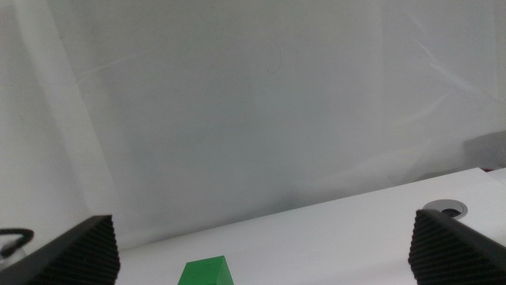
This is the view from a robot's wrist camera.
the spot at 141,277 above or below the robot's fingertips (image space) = below
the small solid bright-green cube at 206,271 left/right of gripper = left
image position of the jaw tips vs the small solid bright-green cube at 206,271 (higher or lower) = higher
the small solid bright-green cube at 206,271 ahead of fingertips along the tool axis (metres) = 0.237
